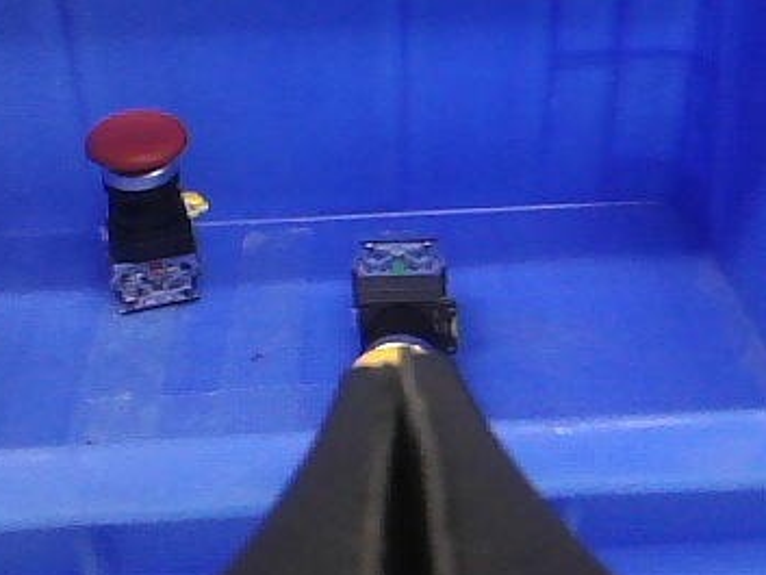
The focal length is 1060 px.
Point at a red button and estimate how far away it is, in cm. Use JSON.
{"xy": [137, 139], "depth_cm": 39.5}
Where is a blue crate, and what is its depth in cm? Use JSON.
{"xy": [741, 172], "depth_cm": 41.3}
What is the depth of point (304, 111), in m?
0.45
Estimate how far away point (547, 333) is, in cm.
40.5
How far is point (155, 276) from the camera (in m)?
0.41
